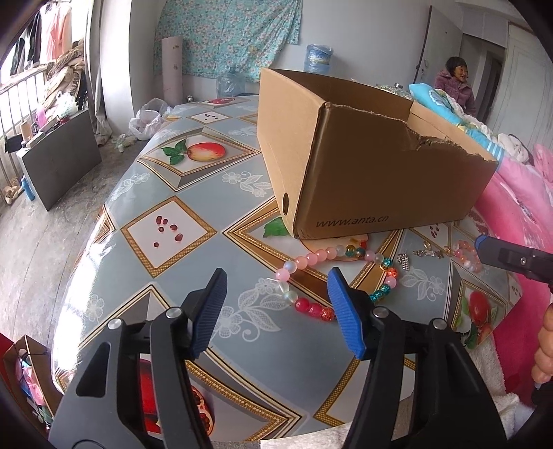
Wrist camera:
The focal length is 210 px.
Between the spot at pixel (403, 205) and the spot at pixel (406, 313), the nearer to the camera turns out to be the spot at pixel (406, 313).
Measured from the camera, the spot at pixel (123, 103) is 112.2 cm away.
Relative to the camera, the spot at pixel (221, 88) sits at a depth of 158.1 cm.
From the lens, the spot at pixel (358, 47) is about 154.9 cm away.
